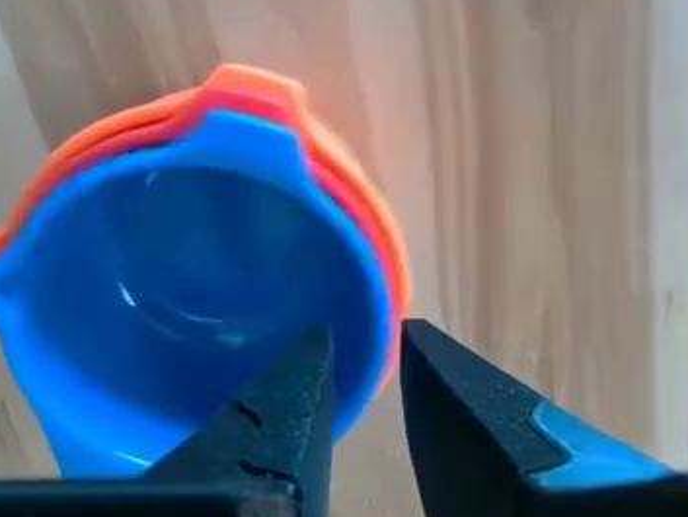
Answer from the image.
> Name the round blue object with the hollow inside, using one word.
Bowl
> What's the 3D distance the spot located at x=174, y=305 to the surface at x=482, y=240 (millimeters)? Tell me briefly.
It's about 90 mm.
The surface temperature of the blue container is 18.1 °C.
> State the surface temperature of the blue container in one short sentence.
The surface temperature of the blue container is 18.1 °C.
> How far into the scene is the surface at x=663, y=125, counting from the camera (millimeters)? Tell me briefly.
Roughly 178 mm from the viewpoint.
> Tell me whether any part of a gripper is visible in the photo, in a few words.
Yes, it is visible.
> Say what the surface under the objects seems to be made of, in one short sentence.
It seems to be made of wood.
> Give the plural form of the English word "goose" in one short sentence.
The plural of "goose" is "geese".
